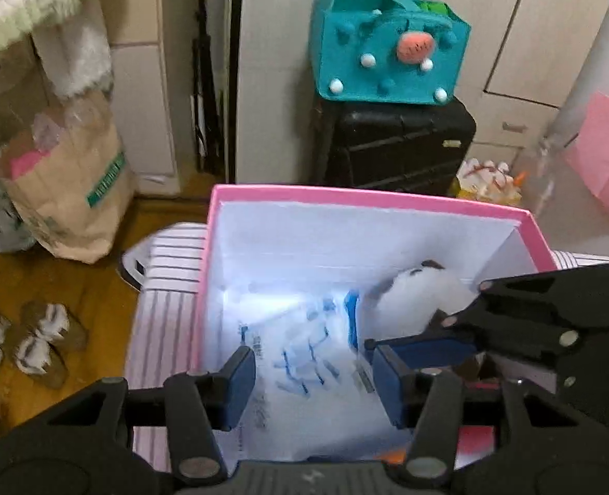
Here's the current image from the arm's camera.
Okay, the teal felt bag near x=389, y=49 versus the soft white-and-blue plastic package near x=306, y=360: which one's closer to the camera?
The soft white-and-blue plastic package
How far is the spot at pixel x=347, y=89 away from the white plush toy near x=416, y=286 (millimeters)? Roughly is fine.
Approx. 579 mm
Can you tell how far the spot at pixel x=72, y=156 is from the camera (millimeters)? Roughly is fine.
Approx. 693 mm
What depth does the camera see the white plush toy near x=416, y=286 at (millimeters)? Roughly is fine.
Approx. 224 mm
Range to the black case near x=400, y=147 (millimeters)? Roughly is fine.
Approx. 774 mm
